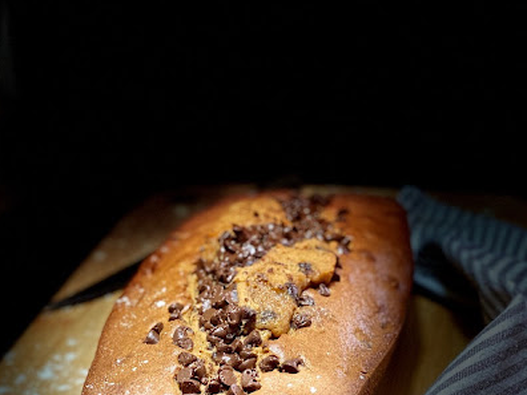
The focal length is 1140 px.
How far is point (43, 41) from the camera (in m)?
0.583
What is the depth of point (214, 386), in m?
0.420
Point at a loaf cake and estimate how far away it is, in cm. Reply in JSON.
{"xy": [248, 357], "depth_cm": 43.2}
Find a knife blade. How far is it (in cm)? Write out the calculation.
Position in the image: (97, 287)
Endpoints: (44, 310), (147, 256)
Size in pixels = √((147 - 44)² + (310 - 256)²) = 116 px
True size ≈ 5.8 cm
Distance = focal length · true size / size in pixels = 1140 · 5.8 / 116 = 57.0 cm
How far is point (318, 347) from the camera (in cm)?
44.3
